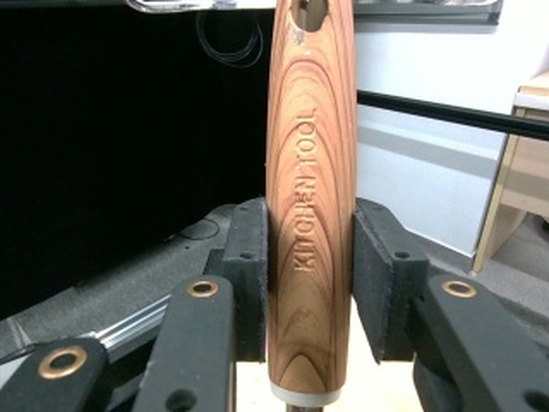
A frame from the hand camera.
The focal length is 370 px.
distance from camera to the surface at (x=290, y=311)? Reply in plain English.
The camera sees the surface at (x=290, y=311) at a depth of 96 mm.
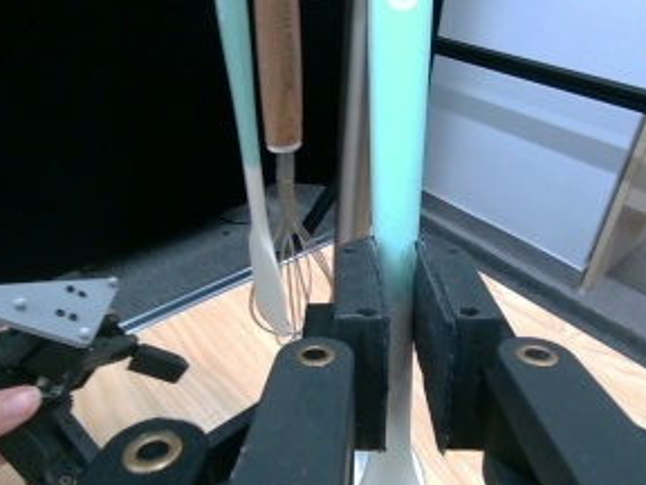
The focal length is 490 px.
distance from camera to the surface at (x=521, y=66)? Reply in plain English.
The camera sees the surface at (x=521, y=66) at a depth of 1098 mm.
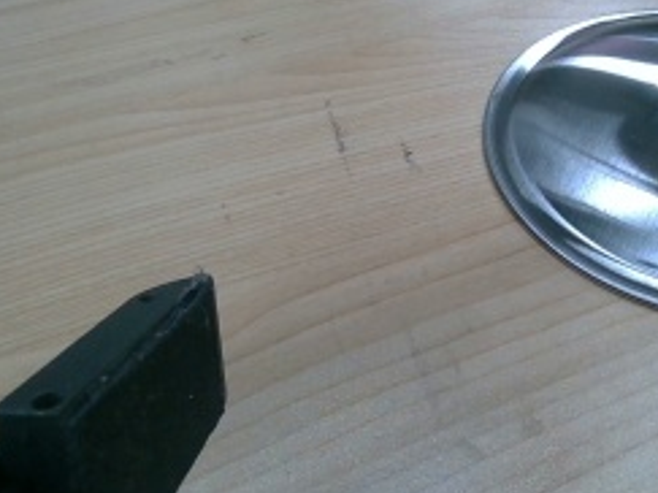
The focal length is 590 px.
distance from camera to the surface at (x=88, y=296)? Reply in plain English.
The camera sees the surface at (x=88, y=296) at a depth of 189 mm.
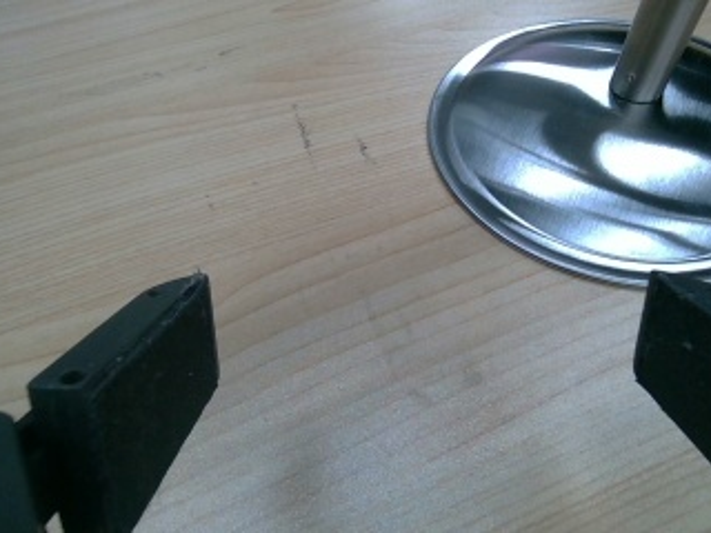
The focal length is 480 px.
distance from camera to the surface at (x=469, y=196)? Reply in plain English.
The camera sees the surface at (x=469, y=196) at a depth of 171 mm.
